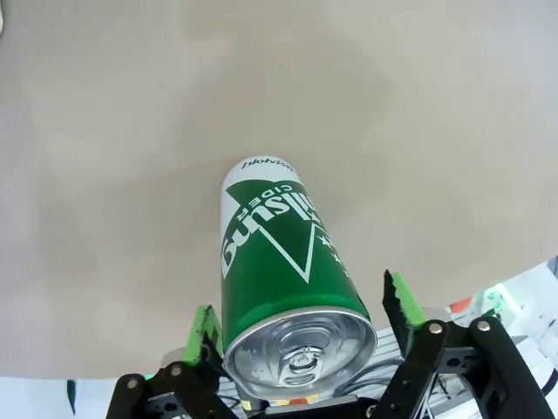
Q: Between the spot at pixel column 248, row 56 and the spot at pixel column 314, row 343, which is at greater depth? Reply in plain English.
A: Between the spot at pixel column 248, row 56 and the spot at pixel column 314, row 343, the object deeper in the scene is the spot at pixel column 248, row 56.
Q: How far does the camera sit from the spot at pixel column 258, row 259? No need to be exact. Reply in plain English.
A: From the lens, the spot at pixel column 258, row 259 is about 0.11m away.
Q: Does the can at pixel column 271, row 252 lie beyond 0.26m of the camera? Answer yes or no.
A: no
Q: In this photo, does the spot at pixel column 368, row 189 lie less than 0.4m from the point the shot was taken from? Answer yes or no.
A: yes
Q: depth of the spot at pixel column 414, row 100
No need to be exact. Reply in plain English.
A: The range from the camera to the spot at pixel column 414, row 100 is 0.19m.
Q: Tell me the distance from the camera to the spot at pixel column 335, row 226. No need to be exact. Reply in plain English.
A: Measured from the camera, the spot at pixel column 335, row 226 is 0.23m away.
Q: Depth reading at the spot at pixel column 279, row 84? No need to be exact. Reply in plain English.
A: From the look of it, the spot at pixel column 279, row 84 is 0.17m from the camera.
